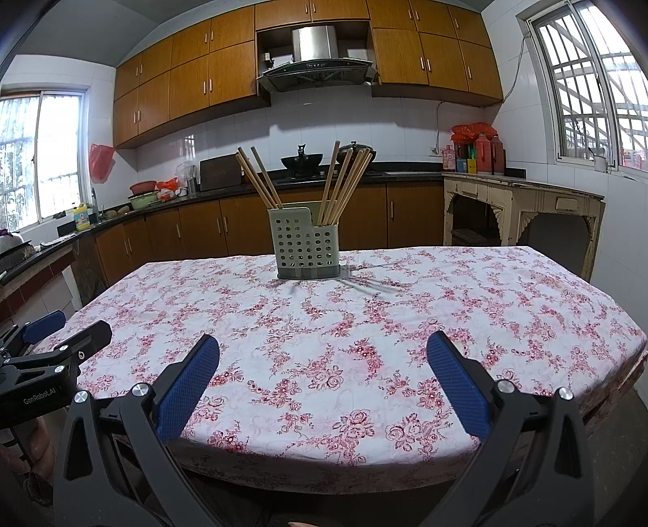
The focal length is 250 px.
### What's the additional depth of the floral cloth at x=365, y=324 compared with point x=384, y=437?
About 16.4 centimeters.

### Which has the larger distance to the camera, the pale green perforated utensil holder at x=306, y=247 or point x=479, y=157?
Point x=479, y=157.

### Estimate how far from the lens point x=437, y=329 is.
About 31.0 centimeters.

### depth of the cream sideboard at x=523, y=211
About 75.5 centimeters.

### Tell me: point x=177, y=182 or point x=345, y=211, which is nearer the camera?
Point x=345, y=211.

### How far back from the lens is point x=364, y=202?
About 158.2 centimeters.

